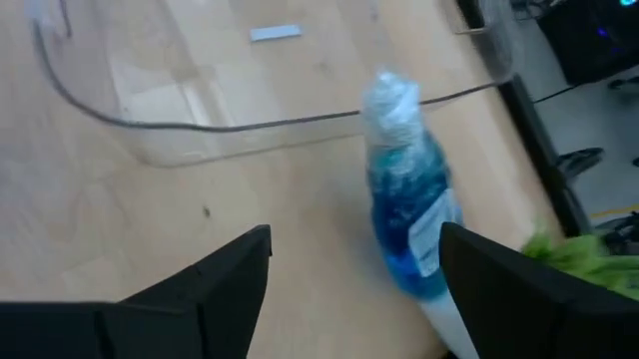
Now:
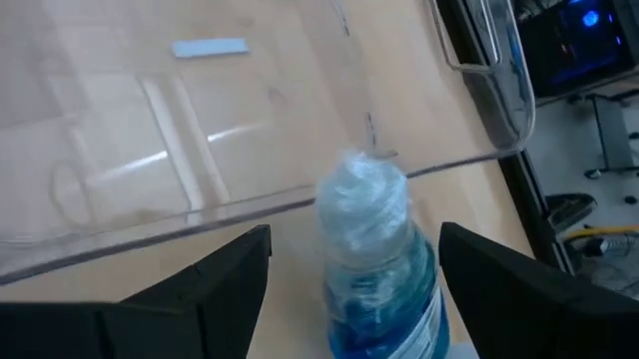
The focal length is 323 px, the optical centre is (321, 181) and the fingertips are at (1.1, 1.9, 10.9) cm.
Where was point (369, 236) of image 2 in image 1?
[393, 119]
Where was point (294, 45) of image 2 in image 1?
[335, 29]
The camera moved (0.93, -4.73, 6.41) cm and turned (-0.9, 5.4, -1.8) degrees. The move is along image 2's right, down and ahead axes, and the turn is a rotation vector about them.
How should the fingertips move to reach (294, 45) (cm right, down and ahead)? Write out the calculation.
In image 1: (335, 29)
Lens distortion: small
Without the rotation = (335, 29) rotated by (0.9, -5.4, 1.8) degrees = (309, 23)
Parallax in y = 23 - 45 = -22 px
Pixels from centre = 23 - 181 = -158 px
Depth = (focal length * move down - pixels from centre * move ahead) / parallax = (323 * (-4.73) - (-158) * 6.41) / (-22) = (-1527.79 - (-1012.78)) / (-22) = -515.01 / (-22) = 23.4 cm
Right of the camera = (x - centre x) * depth / focal length = (294 - 321) * 23.4 / 323 = -2.0 cm
Down from the camera = (y - centre y) * depth / focal length = (45 - 181) * 23.4 / 323 = -9.9 cm
From the fingertips = (right, down, depth) - fingertips = (-2.0, -9.9, 23.4) - (1.1, 1.9, 10.9) = (-3.1, -11.8, 12.5) cm
Between the fingers? no
